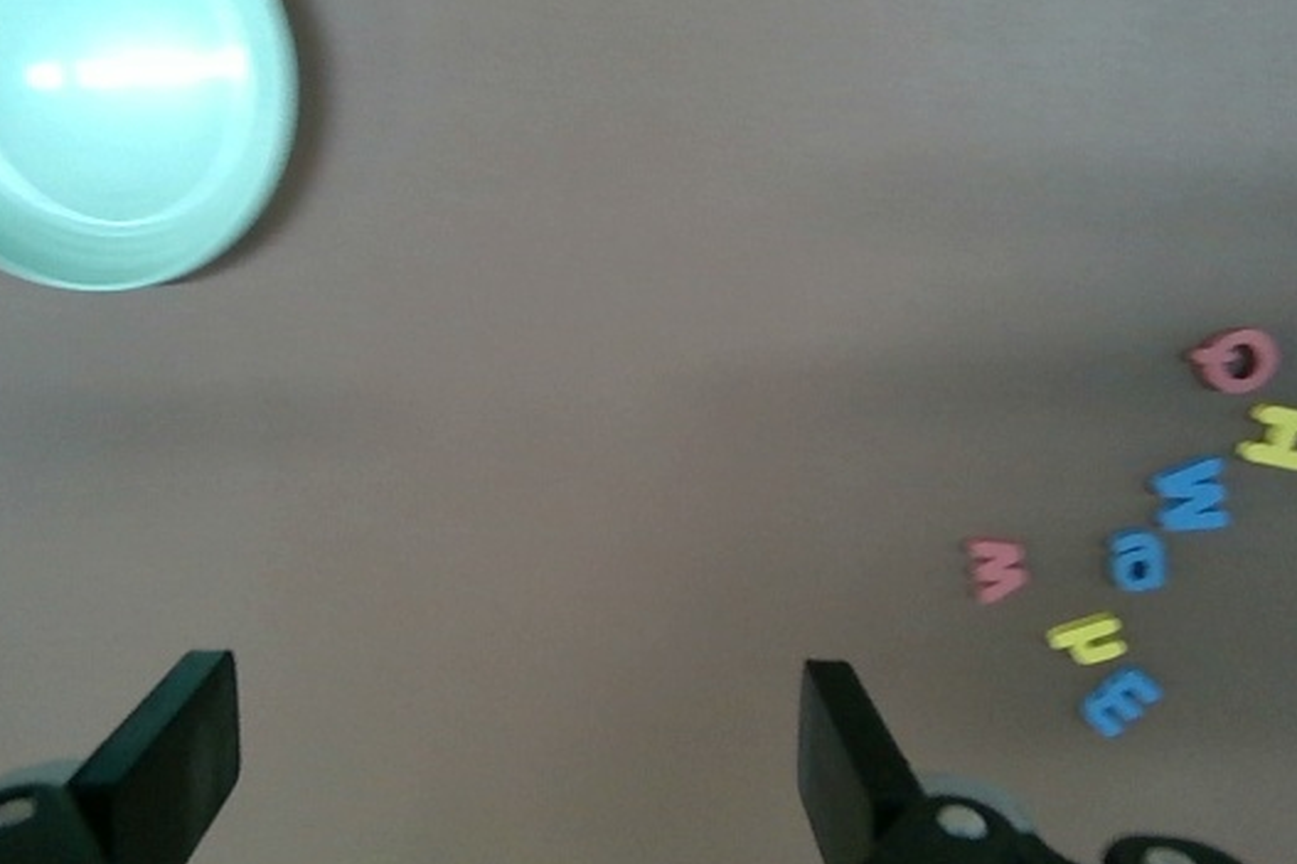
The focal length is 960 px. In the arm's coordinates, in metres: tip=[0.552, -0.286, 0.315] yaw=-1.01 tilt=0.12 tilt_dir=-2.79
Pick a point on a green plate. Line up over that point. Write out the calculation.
Green plate: at (72, 50)
Going straight down, the gripper lands at: (576, 336)
Offset right in the picture ≈ -0.235 m
Offset up in the picture ≈ 0.143 m
Picture right, in the arm's axes = (cos(yaw), sin(yaw)) = (cos(-1.01), sin(-1.01)) = (0.532, -0.847)
Picture up, in the arm's axes = (-sin(yaw), cos(yaw)) = (0.847, 0.532)
Move = offset right × picture right + offset up × picture up = -0.235 × (0.532, -0.847) + 0.143 × (0.847, 0.532) = (-0.004, 0.275) m
New position = tip + move = (0.552, -0.286) + (-0.004, 0.275) = (0.548, -0.011) m
Distance to move = √((-0.004)² + 0.275²) = 0.275 m
Lined up already (within 0.02 m)? 0.275 ≥ 0.02, so no
